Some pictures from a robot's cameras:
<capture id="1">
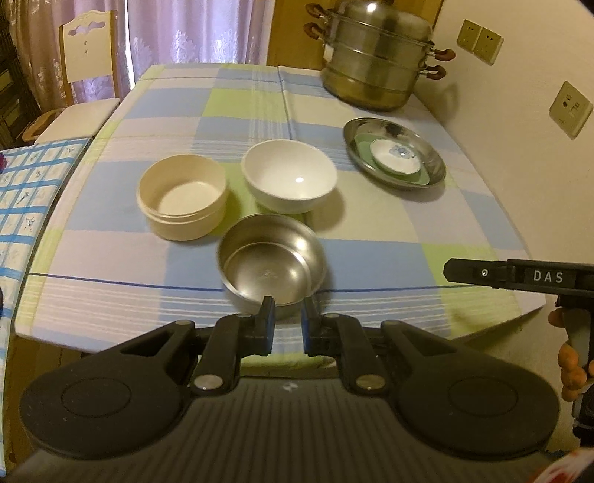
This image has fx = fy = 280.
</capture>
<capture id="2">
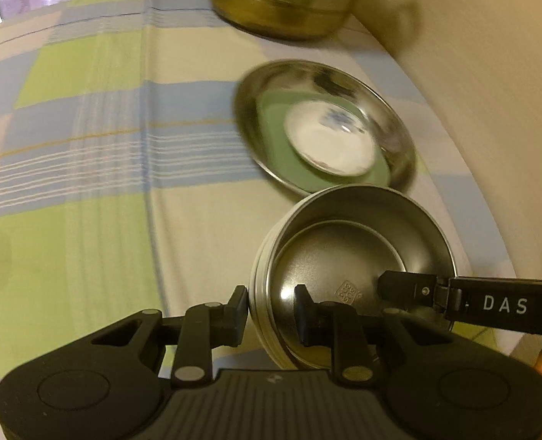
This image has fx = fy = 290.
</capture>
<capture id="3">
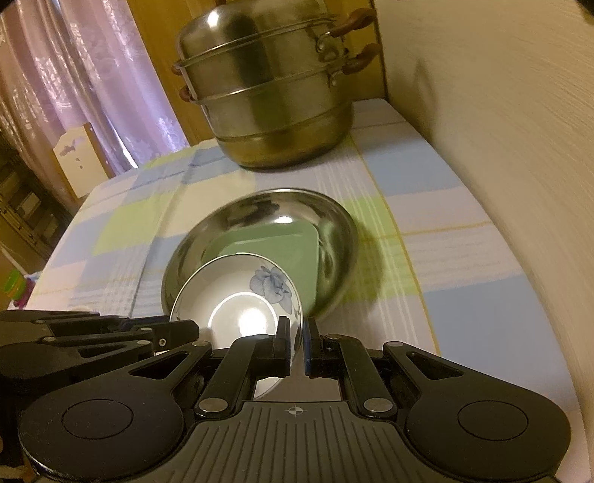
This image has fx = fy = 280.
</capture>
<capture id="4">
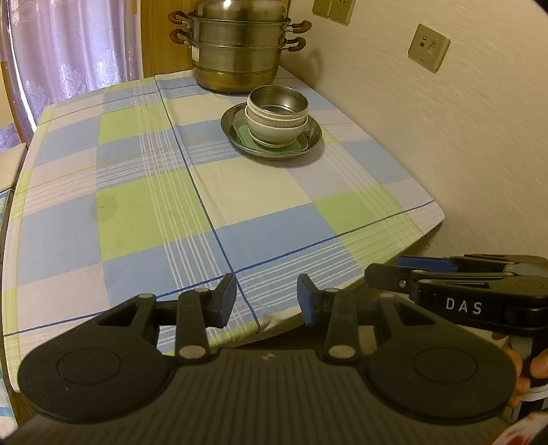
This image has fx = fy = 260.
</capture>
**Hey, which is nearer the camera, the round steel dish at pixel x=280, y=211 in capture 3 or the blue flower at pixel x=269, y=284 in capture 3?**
The blue flower

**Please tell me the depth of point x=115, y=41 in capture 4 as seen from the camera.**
1063 mm

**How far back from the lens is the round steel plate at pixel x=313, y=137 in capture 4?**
525 mm

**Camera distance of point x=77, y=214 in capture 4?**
350 mm

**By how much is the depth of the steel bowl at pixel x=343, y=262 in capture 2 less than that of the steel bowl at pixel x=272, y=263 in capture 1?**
153 mm

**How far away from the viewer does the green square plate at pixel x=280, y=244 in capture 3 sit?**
327 mm

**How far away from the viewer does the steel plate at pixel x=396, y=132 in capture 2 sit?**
318 mm

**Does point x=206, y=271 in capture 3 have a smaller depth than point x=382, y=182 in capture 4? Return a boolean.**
True

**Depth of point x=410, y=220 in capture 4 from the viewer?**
454 mm

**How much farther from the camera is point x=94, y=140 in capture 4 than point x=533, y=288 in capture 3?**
264 mm

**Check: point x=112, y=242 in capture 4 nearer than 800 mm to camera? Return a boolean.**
True

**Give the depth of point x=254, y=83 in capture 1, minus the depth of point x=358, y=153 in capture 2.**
340 mm

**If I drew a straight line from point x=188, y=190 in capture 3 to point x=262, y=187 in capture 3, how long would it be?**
167 mm

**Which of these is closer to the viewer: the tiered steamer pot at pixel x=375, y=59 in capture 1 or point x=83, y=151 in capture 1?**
The tiered steamer pot at pixel x=375, y=59 in capture 1

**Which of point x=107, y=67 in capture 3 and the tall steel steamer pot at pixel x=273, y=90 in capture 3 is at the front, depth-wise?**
The tall steel steamer pot at pixel x=273, y=90 in capture 3

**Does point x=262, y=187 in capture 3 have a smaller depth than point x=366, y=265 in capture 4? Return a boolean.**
False

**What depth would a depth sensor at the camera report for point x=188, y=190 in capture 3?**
500 mm

